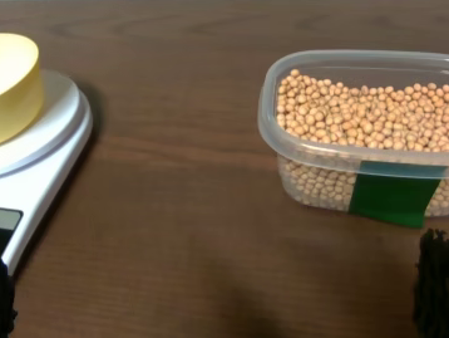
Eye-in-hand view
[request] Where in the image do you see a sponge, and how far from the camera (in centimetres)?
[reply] I'd need a view that shows the sponge, and this one doesn't.
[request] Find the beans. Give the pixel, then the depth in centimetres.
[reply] [379, 116], 27.7cm
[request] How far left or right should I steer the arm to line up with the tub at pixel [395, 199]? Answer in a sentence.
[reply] I'd say 11.9cm to the right.
